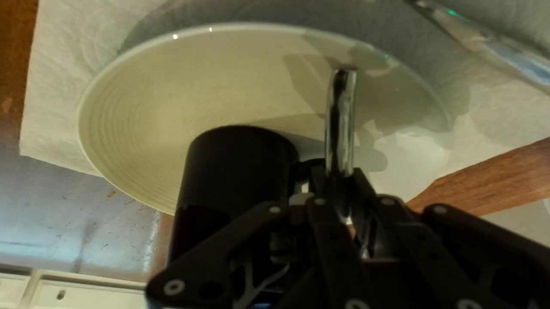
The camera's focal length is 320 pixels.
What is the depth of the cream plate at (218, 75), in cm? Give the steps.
True span ≈ 17.9 cm
Opposite edges: (78, 125), (440, 104)
Apparent span = √((440 - 78)² + (125 - 104)²) = 363 px
Distance from the camera = focal length × true span / apparent span = 320 × 17.9 / 363 = 15.8 cm
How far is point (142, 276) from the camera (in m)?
0.613
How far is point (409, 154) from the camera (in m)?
0.198
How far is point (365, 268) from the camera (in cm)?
8.4
